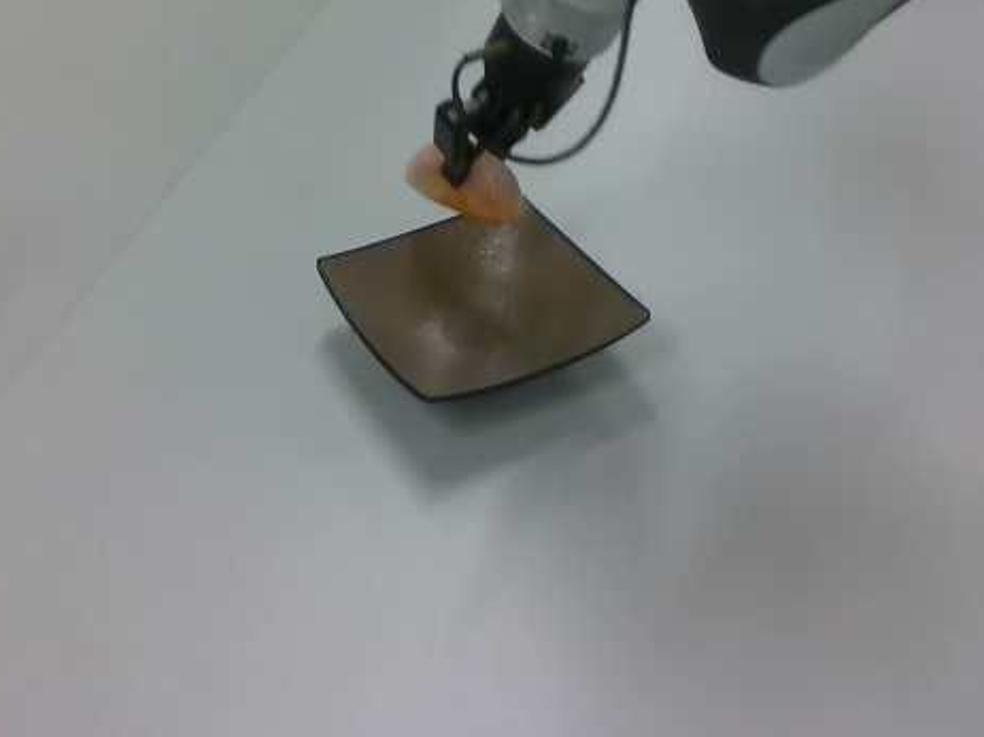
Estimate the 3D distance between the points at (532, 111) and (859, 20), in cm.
26.5
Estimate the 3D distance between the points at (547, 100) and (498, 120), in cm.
5.0
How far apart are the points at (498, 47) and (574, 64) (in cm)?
5.6
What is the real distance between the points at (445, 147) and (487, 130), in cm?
3.5
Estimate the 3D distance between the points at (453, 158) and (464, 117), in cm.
4.8
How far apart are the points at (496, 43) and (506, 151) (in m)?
0.143
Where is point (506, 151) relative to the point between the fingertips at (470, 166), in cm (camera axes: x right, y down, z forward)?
2.8, -1.2, -1.1
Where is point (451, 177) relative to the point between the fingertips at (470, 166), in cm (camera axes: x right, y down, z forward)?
-1.8, 1.0, -2.6
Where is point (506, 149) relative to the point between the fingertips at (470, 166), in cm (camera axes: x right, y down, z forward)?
2.8, -1.3, -1.2
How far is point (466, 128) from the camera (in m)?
0.960
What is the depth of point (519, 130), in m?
1.029
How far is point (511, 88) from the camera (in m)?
0.938
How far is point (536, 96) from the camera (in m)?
0.936
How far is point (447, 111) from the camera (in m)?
0.955
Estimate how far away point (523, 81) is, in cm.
92.7
